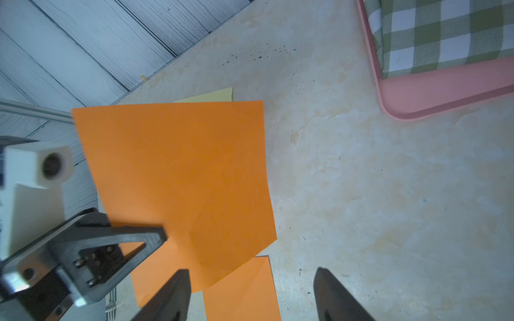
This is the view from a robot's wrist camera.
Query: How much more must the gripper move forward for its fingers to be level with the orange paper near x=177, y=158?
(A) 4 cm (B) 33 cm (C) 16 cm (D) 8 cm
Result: (D)
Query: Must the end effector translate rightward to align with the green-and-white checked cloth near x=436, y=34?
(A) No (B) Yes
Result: (B)
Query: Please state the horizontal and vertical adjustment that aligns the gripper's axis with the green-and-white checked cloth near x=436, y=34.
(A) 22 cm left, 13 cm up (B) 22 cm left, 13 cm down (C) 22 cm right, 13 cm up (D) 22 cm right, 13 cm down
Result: (C)
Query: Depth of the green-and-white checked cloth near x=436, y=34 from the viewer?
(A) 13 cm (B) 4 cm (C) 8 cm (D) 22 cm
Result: (D)
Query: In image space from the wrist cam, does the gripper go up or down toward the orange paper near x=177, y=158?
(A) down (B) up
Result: (B)
